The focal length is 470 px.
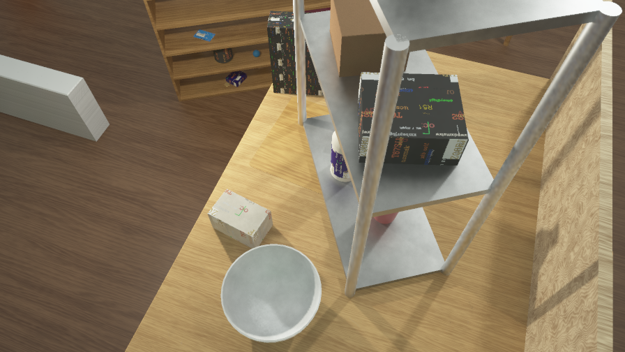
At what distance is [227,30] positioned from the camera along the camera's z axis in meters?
2.139

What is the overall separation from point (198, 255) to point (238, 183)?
0.196 meters

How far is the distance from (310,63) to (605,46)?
643mm

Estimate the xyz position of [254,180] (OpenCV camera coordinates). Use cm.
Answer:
(-13.7, 1.1, 110.8)

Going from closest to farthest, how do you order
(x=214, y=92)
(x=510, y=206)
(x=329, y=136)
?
(x=510, y=206)
(x=329, y=136)
(x=214, y=92)

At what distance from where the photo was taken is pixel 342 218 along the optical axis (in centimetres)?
103.5

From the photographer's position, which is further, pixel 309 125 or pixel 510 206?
pixel 309 125

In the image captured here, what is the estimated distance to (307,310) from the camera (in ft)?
2.986

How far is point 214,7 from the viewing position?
2005mm

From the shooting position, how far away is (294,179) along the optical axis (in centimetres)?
111.0

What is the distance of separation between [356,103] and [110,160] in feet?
5.375

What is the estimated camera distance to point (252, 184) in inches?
43.39

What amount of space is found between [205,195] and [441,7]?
1682mm

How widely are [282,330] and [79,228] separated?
53.45 inches

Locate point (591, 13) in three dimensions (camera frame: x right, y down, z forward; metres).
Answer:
(0.263, -0.153, 0.439)

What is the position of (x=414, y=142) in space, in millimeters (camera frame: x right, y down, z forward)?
(150, -50, 680)

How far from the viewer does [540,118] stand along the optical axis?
0.558m

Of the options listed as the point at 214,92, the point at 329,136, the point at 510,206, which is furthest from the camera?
the point at 214,92

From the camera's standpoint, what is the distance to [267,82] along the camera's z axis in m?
2.352

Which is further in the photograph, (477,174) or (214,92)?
(214,92)

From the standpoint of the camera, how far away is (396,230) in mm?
1019

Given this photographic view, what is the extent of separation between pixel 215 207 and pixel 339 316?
343 millimetres
